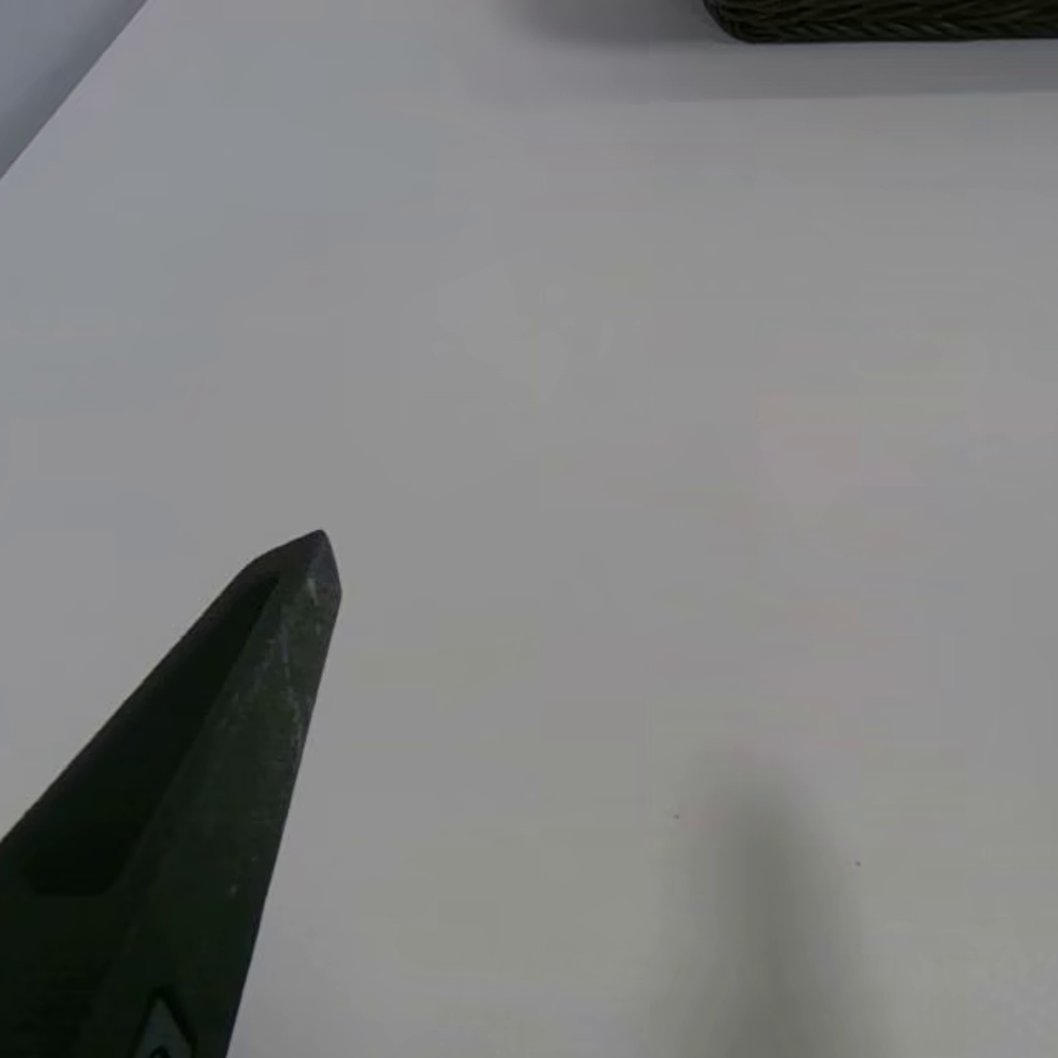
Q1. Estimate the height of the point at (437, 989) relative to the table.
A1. 0.000 meters

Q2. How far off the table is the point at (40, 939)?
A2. 0.105 meters

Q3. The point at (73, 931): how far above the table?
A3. 0.105 meters

